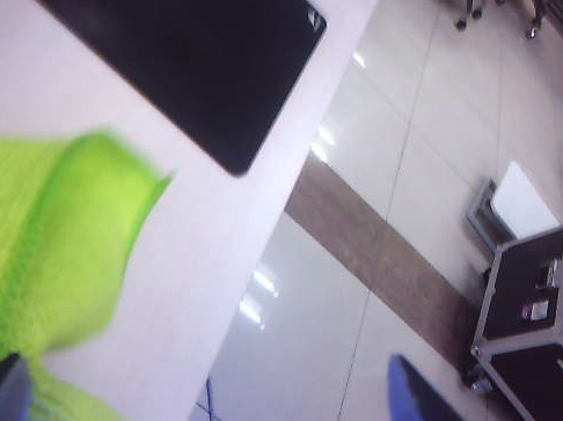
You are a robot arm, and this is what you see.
How much more forward travel do the fingers need to be level with the lime-green rag?
17.6 cm.
How far should the hand move laterally to line up with the lime-green rag?
13.5 cm to the left.
